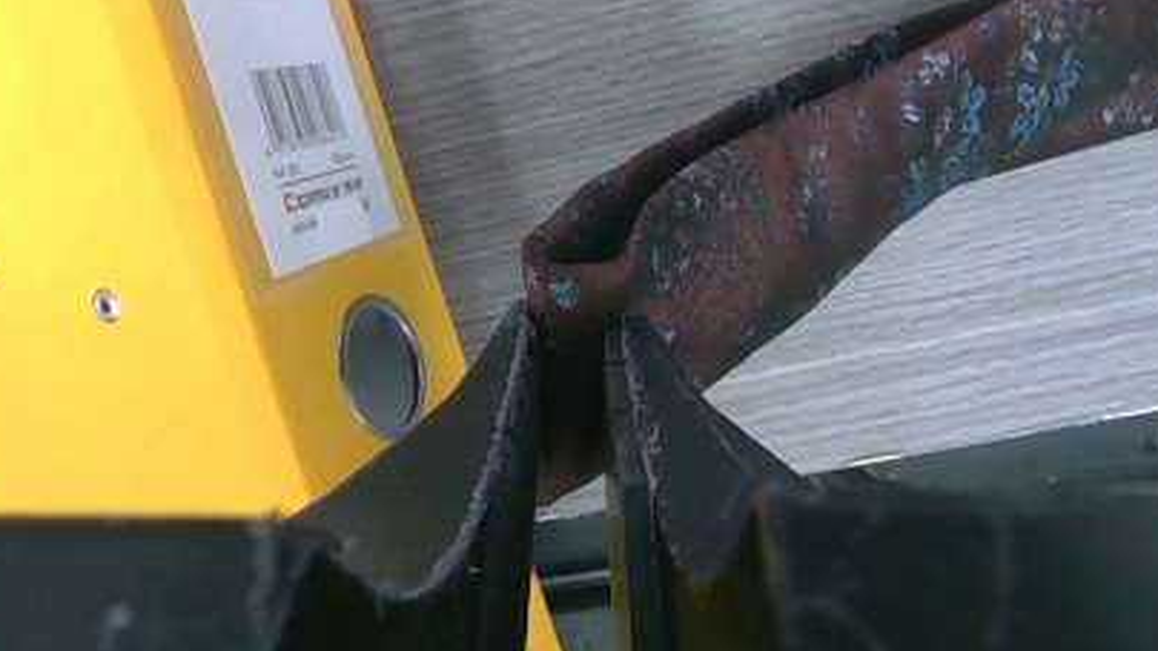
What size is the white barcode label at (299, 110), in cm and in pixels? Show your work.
True size ≈ 1.6 cm
Opposite edges: (288, 67), (310, 147)
Size in pixels = √((310 − 288)² + (147 − 67)²) = 83 px
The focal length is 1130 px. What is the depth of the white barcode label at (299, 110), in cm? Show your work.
Distance = focal length × true size ÷ size in pixels = 1130 × 1.6 ÷ 83 = 21.8 cm
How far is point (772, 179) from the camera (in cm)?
19.3
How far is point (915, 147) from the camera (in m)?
0.225
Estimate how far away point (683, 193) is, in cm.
17.2
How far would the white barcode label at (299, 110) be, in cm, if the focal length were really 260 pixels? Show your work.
Distance = focal length × true size ÷ size in pixels = 260 × 1.6 ÷ 83 = 5.0 cm
